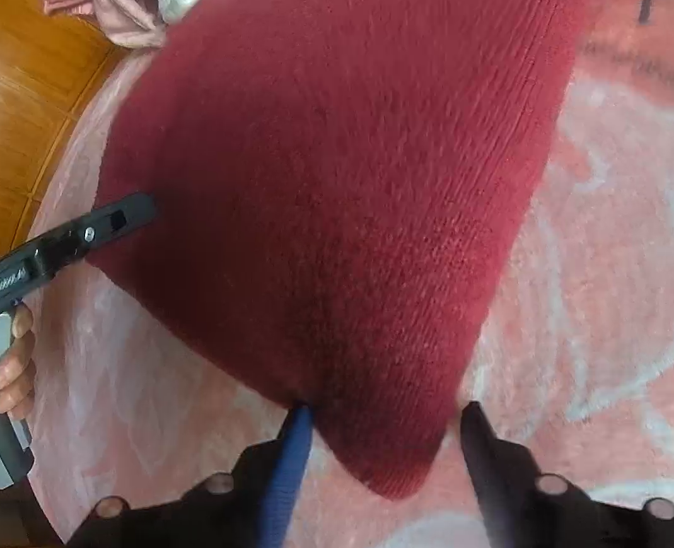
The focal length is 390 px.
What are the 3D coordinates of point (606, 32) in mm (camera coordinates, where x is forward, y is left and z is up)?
(125, -121, 122)

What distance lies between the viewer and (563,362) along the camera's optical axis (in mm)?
106

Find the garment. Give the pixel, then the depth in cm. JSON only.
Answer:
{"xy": [352, 156], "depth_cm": 12.3}

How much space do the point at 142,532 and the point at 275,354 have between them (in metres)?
0.084

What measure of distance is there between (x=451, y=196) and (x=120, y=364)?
0.766 feet

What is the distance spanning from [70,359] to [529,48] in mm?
389

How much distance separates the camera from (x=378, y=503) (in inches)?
4.73

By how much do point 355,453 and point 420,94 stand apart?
0.121 metres

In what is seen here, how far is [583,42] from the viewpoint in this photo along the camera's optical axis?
13.0 centimetres

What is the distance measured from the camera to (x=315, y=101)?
0.130m

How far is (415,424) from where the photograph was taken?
113 millimetres

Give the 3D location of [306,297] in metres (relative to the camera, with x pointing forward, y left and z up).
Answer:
(0.129, 0.010, -0.008)

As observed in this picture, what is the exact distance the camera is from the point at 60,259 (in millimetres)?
146

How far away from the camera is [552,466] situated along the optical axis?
0.098 metres

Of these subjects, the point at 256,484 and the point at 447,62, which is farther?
the point at 447,62

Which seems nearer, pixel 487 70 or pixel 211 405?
pixel 487 70

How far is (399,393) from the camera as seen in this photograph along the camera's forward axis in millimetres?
114
